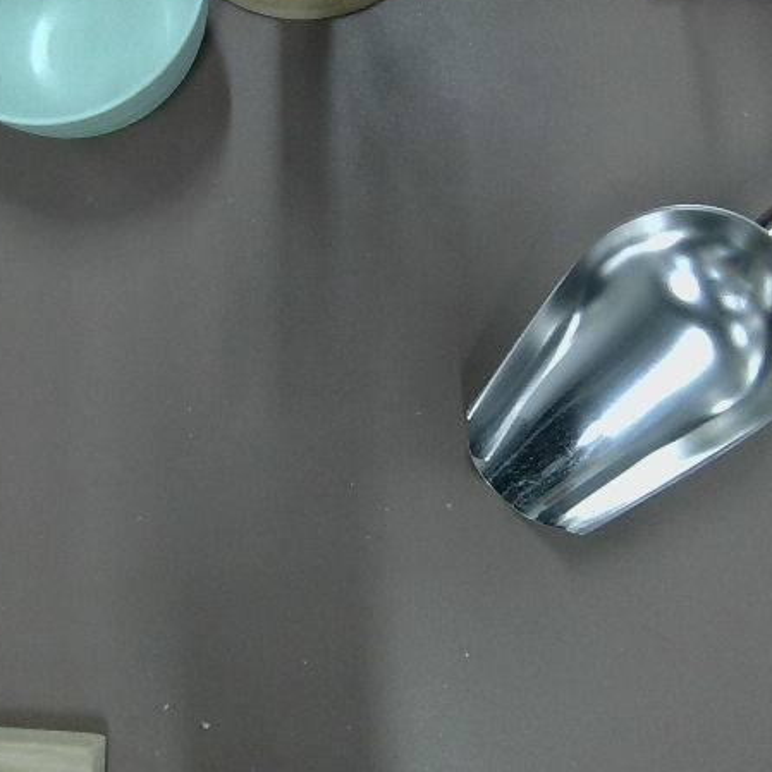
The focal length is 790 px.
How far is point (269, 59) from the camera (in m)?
0.392
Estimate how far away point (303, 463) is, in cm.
36.1
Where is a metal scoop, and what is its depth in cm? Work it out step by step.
Pixel: (652, 368)
Opposite edges: (635, 219), (765, 425)
Apparent size = √((765 - 635)² + (425 - 219)²) = 244 px
Actual size ≈ 9.7 cm
Depth = focal length · actual size / apparent size = 790 · 9.7 / 244 = 31.4 cm
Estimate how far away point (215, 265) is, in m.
0.379
